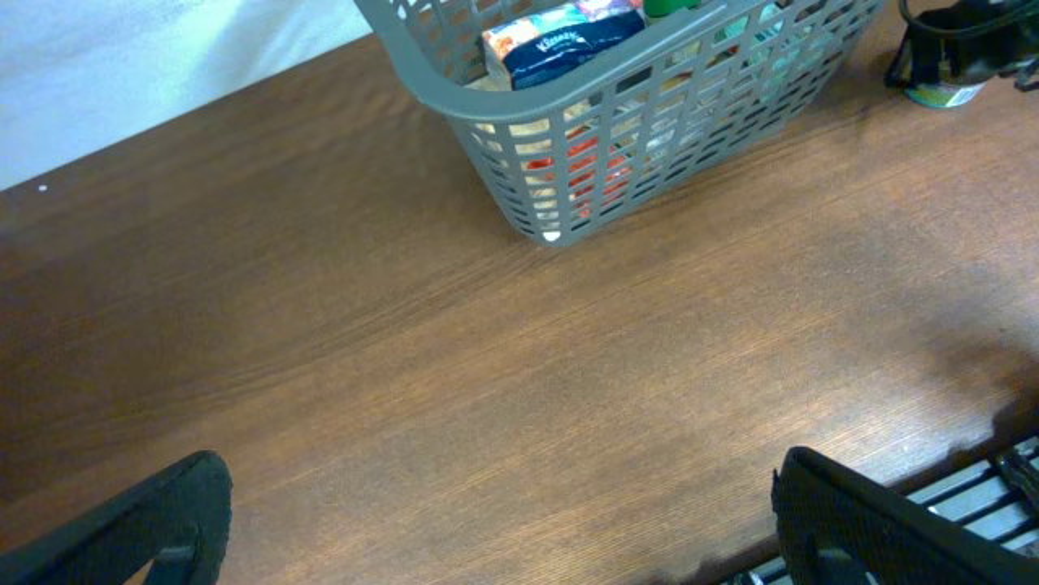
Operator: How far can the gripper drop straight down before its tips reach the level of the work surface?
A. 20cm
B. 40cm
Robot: B. 40cm
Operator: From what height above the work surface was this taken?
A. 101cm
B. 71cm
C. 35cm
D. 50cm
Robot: D. 50cm
